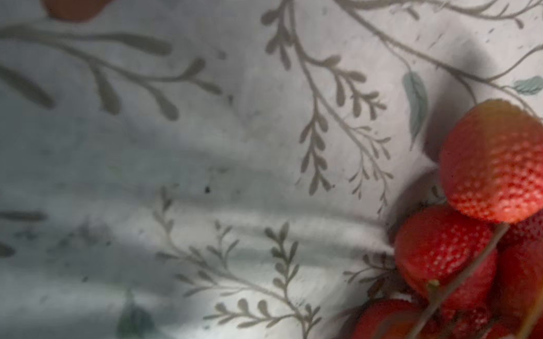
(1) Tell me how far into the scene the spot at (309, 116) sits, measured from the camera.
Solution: 9.8 centimetres
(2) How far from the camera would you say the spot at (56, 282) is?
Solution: 8.8 centimetres
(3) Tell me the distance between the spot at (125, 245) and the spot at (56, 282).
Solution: 1.5 centimetres
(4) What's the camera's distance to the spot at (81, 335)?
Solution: 9.5 centimetres
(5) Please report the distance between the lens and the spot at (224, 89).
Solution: 8.6 centimetres
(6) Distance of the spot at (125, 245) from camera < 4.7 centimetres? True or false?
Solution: False
